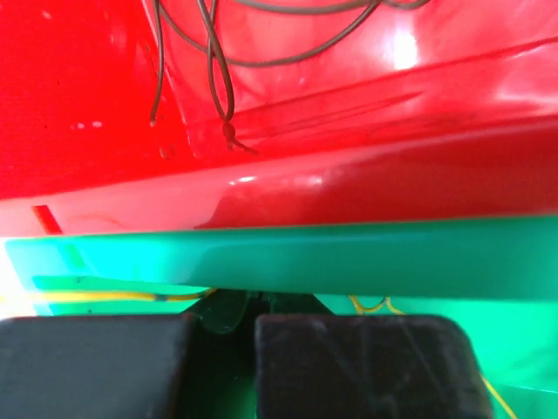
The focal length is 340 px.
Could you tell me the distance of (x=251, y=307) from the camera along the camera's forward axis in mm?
84

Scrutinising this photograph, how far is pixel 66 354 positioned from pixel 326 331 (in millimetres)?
25

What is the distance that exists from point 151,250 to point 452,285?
68 mm

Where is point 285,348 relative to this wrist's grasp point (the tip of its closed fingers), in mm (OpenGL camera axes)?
(6, 3, 117)

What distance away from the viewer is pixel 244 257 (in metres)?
0.077

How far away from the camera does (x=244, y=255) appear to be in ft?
0.251

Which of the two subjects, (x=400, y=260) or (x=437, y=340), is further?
(x=400, y=260)

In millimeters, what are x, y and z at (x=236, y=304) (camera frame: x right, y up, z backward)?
(-11, -22, -85)

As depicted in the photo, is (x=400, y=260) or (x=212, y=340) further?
(x=400, y=260)

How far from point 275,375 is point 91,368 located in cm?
1.7

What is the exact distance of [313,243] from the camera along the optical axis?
0.069 metres

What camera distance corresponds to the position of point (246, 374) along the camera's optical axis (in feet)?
0.213

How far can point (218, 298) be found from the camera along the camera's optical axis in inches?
3.47

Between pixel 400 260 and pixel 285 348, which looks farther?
pixel 400 260

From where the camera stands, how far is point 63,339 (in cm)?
3.3

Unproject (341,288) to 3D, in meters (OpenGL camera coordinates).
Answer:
(0.013, -0.016, -0.073)

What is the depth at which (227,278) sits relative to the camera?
8.2cm

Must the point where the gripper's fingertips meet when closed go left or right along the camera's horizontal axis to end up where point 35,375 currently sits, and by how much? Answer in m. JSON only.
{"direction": "left", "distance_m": 0.017}

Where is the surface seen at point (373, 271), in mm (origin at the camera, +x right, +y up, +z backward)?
(18, -11, -68)

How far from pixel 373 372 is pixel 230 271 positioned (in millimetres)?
53

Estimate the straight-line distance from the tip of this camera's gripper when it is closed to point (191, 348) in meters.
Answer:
0.109

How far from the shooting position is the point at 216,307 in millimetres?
83
